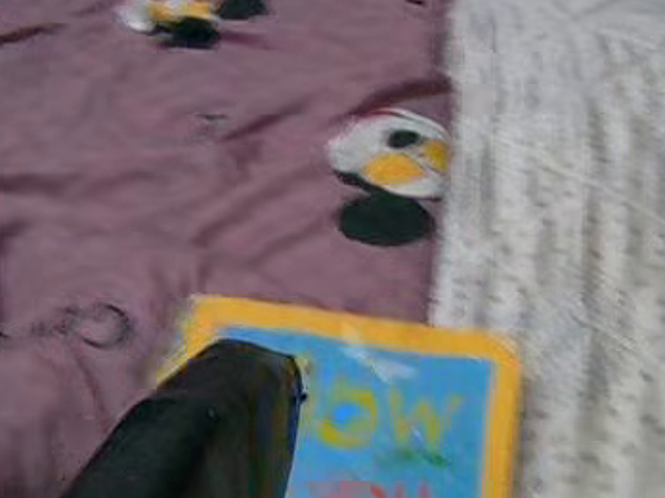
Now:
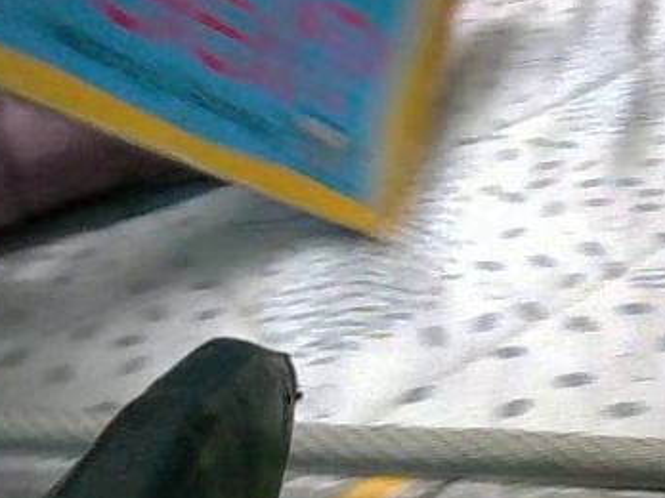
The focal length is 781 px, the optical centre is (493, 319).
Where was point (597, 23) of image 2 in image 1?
[557, 273]
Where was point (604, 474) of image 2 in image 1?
out of view
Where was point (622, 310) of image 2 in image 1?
out of view
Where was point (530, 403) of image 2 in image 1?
out of view
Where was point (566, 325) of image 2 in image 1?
out of view
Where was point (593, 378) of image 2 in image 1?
out of view
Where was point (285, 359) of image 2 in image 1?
on the gripper
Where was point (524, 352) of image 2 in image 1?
out of view
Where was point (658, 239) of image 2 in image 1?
out of view
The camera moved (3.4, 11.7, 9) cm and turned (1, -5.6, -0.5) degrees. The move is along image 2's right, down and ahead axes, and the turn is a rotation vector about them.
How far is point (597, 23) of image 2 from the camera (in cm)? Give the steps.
In image 1: (557, 273)
Lens distortion: small
With the camera's turn undone = (557, 273) rotated by (-1, 5.6, 0.5) degrees = (635, 287)
Shift in y = 287 - 23 = 264 px
Pixels from centre = 287 - 319 = -32 px
Depth = (focal length * move down - pixels from centre * move ahead) / shift = (781 * 11.7 - (-32) * 9) / 264 = (9137.7 - (-288)) / 264 = 9425.7 / 264 = 35.7 cm
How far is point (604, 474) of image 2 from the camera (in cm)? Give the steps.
In image 1: out of view, so can't triangulate
Estimated depth: about 17.6 cm
